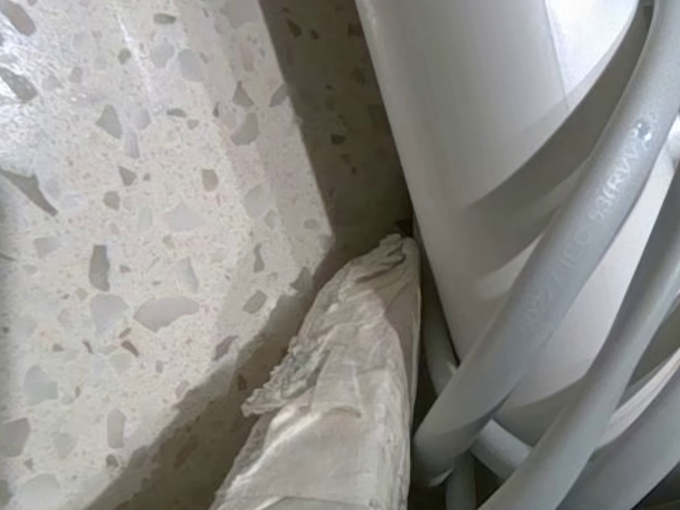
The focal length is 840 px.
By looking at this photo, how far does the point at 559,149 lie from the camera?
0.104m

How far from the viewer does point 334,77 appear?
0.457 feet

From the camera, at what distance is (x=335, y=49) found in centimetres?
14.0

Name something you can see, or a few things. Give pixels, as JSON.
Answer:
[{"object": "cord", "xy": [635, 245]}, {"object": "hair dryer", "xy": [505, 88]}]

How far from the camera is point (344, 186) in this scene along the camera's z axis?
0.459 ft
